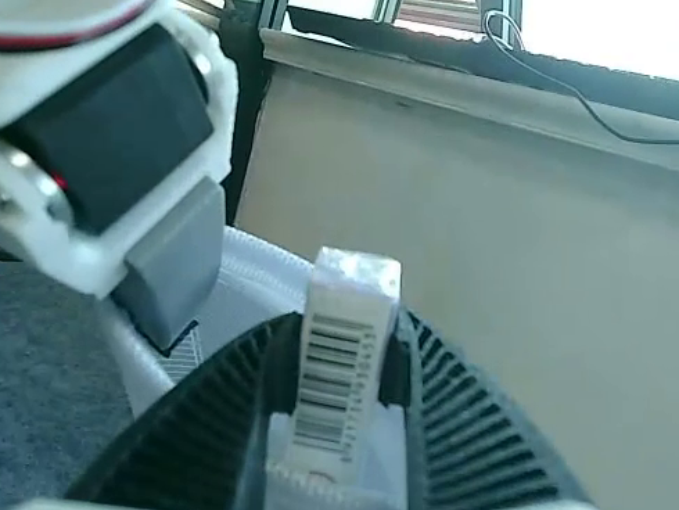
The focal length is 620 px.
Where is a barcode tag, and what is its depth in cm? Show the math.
Location: (336, 318)
Edge pixels: (300, 356), (379, 374)
Size in the image = √((379 - 300)² + (374 - 356)²) = 81 px
Physical size ≈ 1.6 cm
Distance from the camera = focal length × physical size / size in the image = 620 × 1.6 / 81 = 12.2 cm
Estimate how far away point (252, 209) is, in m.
0.67
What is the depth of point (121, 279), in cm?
13.1
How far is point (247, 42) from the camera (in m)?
0.66
